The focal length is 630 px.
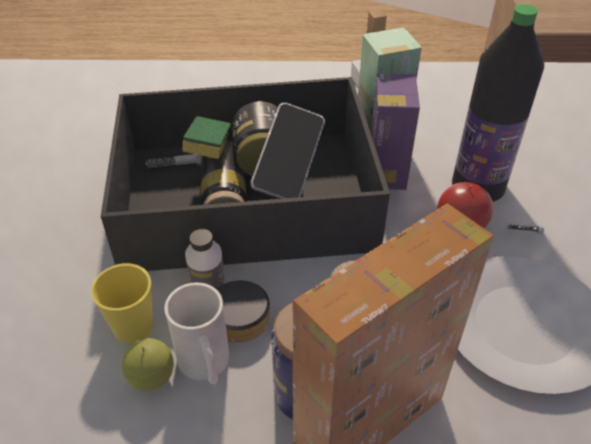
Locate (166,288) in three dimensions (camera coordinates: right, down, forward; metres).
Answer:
(-0.189, 0.097, 0.916)

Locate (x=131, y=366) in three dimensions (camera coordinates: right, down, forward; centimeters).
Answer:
(-20.0, 17.5, 76.1)

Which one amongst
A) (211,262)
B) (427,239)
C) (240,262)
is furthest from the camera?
(240,262)

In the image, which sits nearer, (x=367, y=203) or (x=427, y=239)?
(x=427, y=239)

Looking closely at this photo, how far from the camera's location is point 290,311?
2.329ft

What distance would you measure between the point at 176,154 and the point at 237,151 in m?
0.191

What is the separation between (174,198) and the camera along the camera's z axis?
1.048m

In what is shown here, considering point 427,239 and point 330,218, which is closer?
point 427,239

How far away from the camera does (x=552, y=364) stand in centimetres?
82.5

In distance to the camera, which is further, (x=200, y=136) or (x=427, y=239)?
(x=200, y=136)

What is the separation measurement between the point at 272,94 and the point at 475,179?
36.6 centimetres

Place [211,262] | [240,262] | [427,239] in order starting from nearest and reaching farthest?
[427,239] < [211,262] < [240,262]

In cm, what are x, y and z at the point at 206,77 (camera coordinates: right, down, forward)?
(-18.7, -30.1, 131.4)

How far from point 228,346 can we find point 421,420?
258 mm

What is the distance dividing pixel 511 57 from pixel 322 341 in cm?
54.7

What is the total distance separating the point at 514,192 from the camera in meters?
1.062

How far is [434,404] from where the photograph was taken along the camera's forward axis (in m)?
0.786

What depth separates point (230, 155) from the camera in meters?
1.021

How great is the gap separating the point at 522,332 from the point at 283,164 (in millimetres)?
406

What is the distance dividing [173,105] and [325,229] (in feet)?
1.213

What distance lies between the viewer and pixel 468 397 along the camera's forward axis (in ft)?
2.610

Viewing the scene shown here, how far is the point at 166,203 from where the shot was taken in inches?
40.96

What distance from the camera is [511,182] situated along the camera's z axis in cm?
107.9
